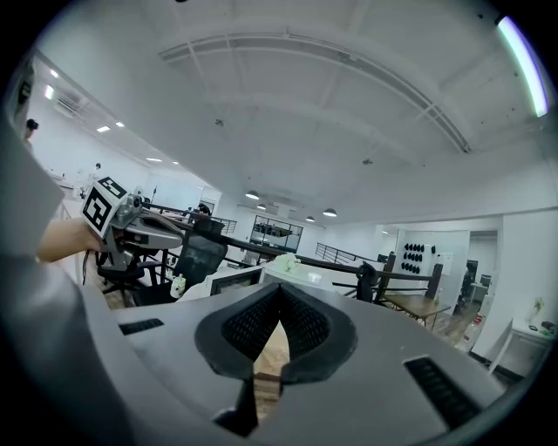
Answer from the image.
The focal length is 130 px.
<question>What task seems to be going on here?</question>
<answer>Unclear; perhaps moving hand-held grippers around.</answer>
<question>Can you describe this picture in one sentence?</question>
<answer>A wide-angle view from a gripper shows its dark, ridged fingers in front of a bright white room with office chairs, railings and ceiling lights, with a hand and a device bearing black-and-white markers on the left.</answer>
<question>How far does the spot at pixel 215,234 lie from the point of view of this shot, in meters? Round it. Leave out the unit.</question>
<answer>1.11</answer>
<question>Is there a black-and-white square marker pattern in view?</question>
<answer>Yes, there is one on the device at the left.</answer>
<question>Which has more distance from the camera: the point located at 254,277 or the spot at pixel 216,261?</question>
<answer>spot at pixel 216,261</answer>
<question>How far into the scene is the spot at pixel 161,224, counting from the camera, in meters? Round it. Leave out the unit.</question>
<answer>0.21</answer>
